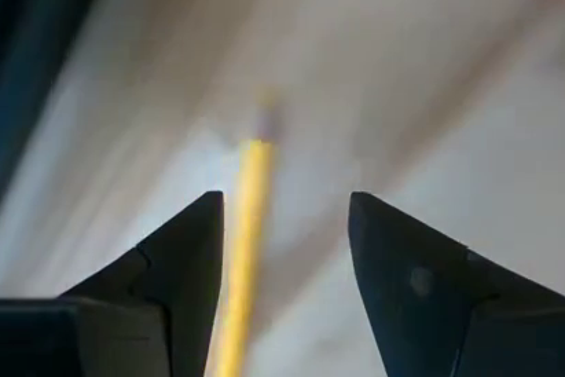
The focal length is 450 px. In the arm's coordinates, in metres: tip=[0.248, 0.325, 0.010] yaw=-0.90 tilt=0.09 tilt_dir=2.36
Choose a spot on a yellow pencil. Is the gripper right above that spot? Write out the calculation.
Yellow pencil: at (257, 149)
Going straight down, the gripper lands at: (295, 181)
Offset right in the picture ≈ -0.010 m
Offset up in the picture ≈ 0.009 m
Picture right, in the arm's axes = (cos(yaw), sin(yaw)) = (cos(-0.90), sin(-0.90)) = (0.622, -0.783)
Picture up, in the arm's axes = (-sin(yaw), cos(yaw)) = (0.783, 0.622)
Move = offset right * picture right + offset up * picture up = -0.010 * (0.622, -0.783) + 0.009 * (0.783, 0.622) = (0.001, 0.013) m
Target = tip + move = (0.248, 0.325) + (0.001, 0.013) = (0.249, 0.338) m
Distance to move = sqrt(0.001^2 + 0.013^2) = 0.013 m
Lined up (within 0.02 m)? 0.013 < 0.02, so yes
